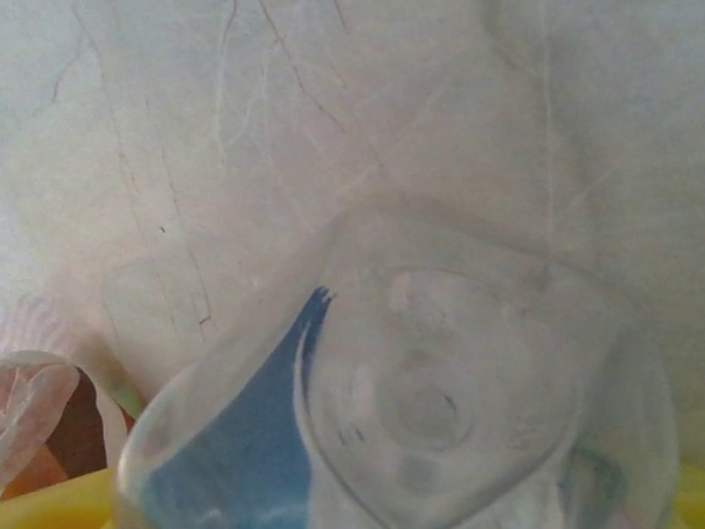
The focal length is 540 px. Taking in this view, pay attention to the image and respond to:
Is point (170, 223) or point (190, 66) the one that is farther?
point (170, 223)

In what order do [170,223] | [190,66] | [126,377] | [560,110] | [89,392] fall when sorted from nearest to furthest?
[560,110], [190,66], [170,223], [89,392], [126,377]

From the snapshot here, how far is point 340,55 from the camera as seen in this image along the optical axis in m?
0.071

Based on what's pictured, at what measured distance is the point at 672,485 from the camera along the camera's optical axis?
70mm

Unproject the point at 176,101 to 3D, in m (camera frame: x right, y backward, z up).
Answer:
(-0.029, -0.091, 0.027)

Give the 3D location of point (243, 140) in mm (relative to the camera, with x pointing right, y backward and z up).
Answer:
(-18, -88, 20)

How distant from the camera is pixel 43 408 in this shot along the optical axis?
0.437ft

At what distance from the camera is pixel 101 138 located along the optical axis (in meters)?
0.106

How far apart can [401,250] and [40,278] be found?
120mm

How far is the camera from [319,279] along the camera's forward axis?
8.7 centimetres

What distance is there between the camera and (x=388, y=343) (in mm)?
80

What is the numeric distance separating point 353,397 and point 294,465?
0.042 feet

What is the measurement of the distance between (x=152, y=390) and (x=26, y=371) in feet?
0.106

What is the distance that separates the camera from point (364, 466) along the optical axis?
7.0 centimetres

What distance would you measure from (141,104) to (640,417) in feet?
0.311

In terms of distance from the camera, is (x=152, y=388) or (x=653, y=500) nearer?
(x=653, y=500)

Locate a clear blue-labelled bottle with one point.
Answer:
[398,416]

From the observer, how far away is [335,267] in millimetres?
86
